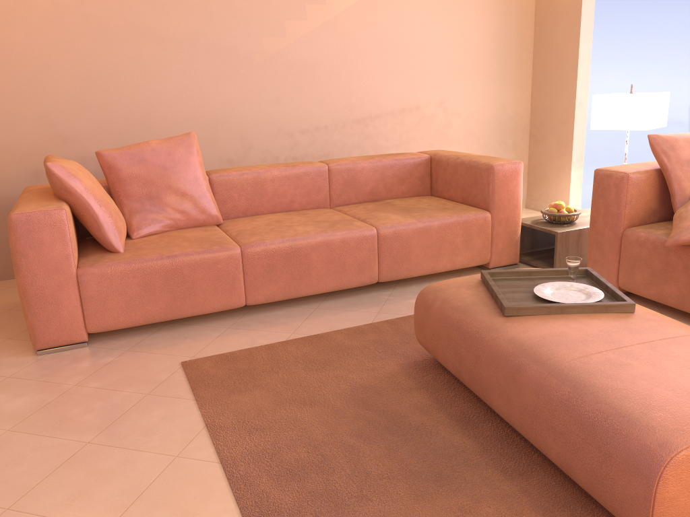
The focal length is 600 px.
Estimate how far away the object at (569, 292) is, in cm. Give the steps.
Endpoints: (534, 292), (603, 292)
Real size ≈ 25.2 cm
Size in the image = 603 − 534 = 69 px
Depth = focal length × real size / size in the image = 600 × 25.2 / 69 = 219.1 cm
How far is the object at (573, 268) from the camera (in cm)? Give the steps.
Endpoints: (573, 256), (573, 281)
Real size ≈ 9.6 cm
Size in the image = 281 − 256 = 25 px
Depth = focal length × real size / size in the image = 600 × 9.6 / 25 = 230.4 cm
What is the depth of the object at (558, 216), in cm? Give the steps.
Endpoints: (540, 210), (580, 214)
Real size ≈ 24.6 cm
Size in the image = √((580 − 540)² + (214 − 210)²) = 40 px
Depth = focal length × real size / size in the image = 600 × 24.6 / 40 = 369.0 cm
